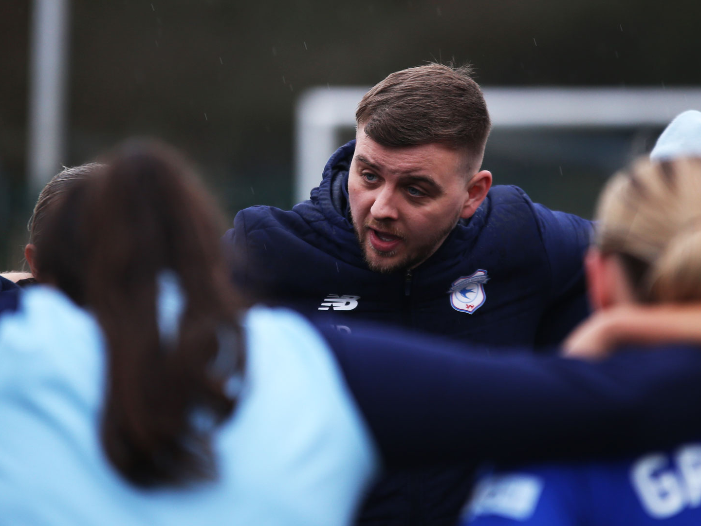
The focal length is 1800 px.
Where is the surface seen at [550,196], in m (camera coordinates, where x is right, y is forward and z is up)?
(2.44, 21.92, 0.82)

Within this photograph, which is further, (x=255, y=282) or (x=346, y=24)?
(x=346, y=24)

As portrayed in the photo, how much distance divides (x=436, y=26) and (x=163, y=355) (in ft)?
120

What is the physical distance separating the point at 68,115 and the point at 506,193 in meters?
34.7

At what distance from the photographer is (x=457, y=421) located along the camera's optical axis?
257cm

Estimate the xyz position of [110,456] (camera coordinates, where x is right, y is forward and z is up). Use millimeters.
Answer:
(-306, 2308, -246)

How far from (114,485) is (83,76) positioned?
127 ft

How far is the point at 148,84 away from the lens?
40.7 meters

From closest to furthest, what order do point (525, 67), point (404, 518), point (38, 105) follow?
point (404, 518), point (38, 105), point (525, 67)

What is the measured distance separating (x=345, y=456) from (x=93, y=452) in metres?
0.38

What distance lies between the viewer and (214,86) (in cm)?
4008

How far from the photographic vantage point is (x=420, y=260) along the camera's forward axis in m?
5.42

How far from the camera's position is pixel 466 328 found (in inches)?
208

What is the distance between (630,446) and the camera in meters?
2.60

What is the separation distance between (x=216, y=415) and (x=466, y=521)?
59cm

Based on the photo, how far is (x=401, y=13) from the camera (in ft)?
129

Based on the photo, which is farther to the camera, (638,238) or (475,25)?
(475,25)

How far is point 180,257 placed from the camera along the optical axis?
2524mm

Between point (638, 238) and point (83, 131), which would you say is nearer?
point (638, 238)

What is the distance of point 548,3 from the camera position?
3869 cm

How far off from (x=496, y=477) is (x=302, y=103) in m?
34.0

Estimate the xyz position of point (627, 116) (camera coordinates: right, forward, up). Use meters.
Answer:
(3.34, 21.66, 1.77)

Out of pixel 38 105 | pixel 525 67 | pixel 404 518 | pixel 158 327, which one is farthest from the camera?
pixel 525 67
